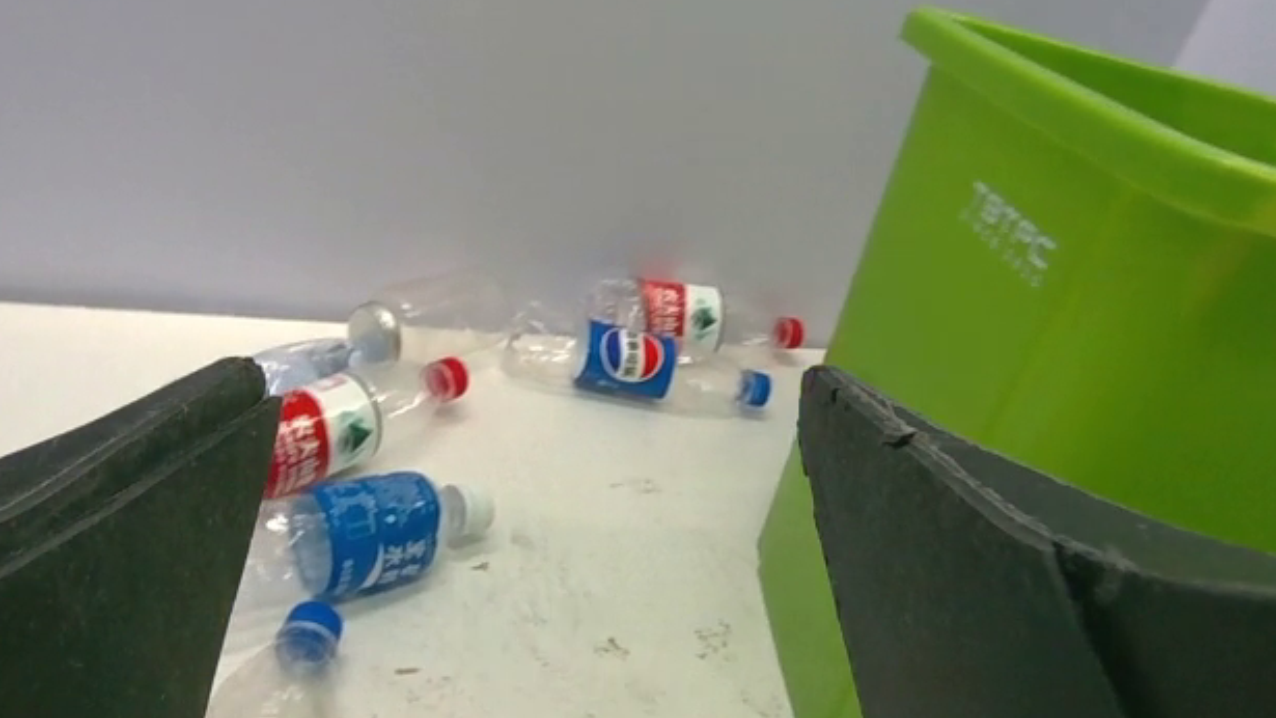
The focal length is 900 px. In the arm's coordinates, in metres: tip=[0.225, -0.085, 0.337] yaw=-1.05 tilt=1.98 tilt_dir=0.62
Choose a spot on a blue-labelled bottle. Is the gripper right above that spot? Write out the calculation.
Blue-labelled bottle: at (374, 530)
Going straight down, the gripper lands: below the picture
Offset right in the picture ≈ -0.032 m
Offset up in the picture ≈ 0.256 m
Picture right, in the arm's axes = (cos(yaw), sin(yaw)) = (cos(-1.05), sin(-1.05)) = (0.498, -0.867)
Picture up, in the arm's axes = (-sin(yaw), cos(yaw)) = (0.867, 0.498)
Move = offset right × picture right + offset up × picture up = -0.032 × (0.498, -0.867) + 0.256 × (0.867, 0.498) = (0.206, 0.155) m
New position = tip + move = (0.225, -0.085) + (0.206, 0.155) = (0.431, 0.070) m
Length of the move = √(0.206² + 0.155²) = 0.258 m
Lined up (within 0.02 m)? 0.258 ≥ 0.02, so no
